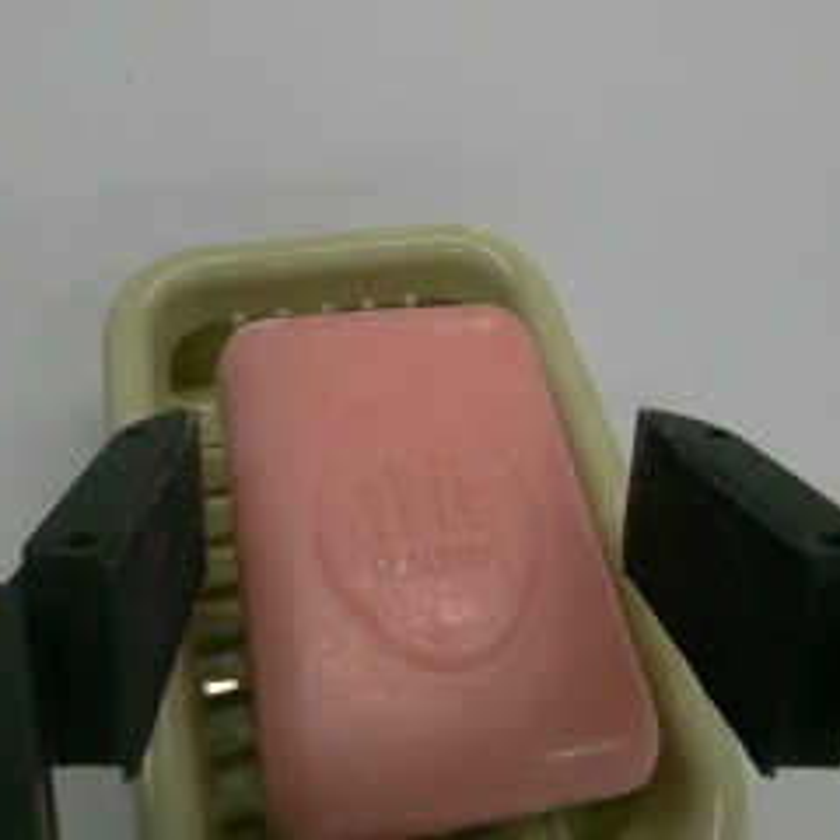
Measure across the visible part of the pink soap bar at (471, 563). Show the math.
Real size ≈ 4.6 cm
Edges: (244, 588), (599, 550)
Size in the image = √((599 − 244)² + (588 − 550)²) = 357 px
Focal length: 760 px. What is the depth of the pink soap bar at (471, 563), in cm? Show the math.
Depth = focal length × real size / size in the image = 760 × 4.6 / 357 = 9.8 cm
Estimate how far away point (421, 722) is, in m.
0.095
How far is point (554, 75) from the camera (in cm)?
22.5
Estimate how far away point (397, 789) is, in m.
0.092
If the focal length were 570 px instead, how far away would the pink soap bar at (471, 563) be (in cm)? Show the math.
Depth = focal length × real size / size in the image = 570 × 4.6 / 357 = 7.3 cm
